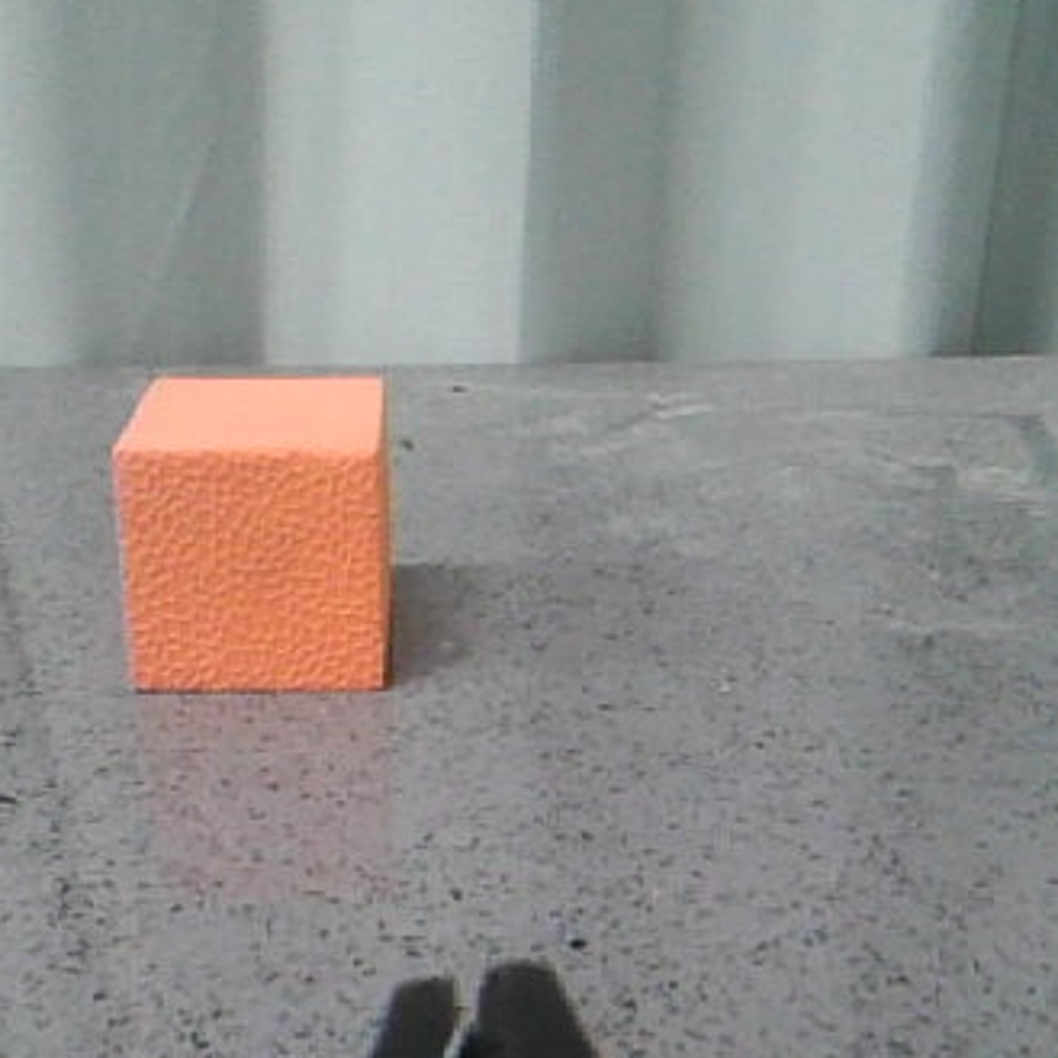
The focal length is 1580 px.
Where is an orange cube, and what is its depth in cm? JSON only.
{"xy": [246, 474], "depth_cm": 35.3}
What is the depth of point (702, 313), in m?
0.666
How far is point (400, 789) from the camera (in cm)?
33.4
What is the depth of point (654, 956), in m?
0.279
